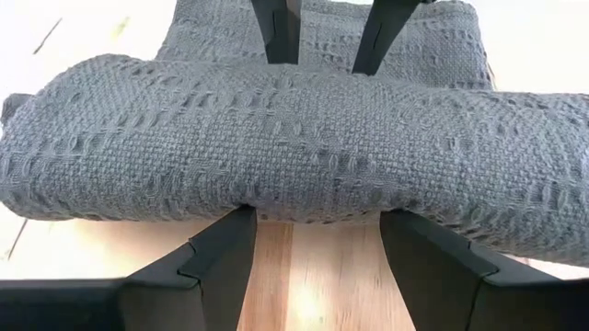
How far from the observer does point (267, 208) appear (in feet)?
0.321

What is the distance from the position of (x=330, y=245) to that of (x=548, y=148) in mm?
96

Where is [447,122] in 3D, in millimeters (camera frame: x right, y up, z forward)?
(50, 15, 97)

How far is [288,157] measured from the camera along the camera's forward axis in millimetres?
91

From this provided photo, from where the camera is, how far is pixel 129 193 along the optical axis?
9.6 cm

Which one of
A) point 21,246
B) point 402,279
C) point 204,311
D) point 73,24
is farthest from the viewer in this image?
point 73,24

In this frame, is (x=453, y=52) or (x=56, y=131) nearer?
(x=56, y=131)

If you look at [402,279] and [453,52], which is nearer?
[402,279]

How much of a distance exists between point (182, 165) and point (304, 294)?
8.6cm

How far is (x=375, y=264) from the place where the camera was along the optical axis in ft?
0.489

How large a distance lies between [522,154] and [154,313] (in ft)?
0.352

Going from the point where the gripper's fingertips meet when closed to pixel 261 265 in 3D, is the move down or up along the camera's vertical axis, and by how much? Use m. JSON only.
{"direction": "down", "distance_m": 0.029}

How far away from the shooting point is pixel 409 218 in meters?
0.091

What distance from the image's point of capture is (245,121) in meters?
0.096

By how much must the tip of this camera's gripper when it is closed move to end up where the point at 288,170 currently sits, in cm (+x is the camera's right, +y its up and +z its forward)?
(-1.2, 1.7, -1.9)

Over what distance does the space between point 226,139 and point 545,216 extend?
0.101 meters

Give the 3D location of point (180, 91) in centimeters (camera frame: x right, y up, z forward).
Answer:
(-3.9, 2.6, 10.4)

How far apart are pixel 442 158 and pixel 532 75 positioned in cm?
20.3

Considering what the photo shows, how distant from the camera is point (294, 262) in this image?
0.479 feet

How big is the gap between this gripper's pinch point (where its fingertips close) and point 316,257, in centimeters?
4.7

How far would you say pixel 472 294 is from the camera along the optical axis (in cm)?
6.1

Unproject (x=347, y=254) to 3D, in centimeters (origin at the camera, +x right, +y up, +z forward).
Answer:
(2.7, -4.4, 15.0)

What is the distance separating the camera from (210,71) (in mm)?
111

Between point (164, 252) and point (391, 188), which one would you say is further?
point (164, 252)

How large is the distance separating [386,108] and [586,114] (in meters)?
0.069

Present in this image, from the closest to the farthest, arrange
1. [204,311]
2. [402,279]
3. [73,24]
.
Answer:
[204,311], [402,279], [73,24]

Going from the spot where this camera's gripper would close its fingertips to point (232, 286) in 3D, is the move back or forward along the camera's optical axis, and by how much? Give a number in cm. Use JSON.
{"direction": "back", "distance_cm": 3.3}
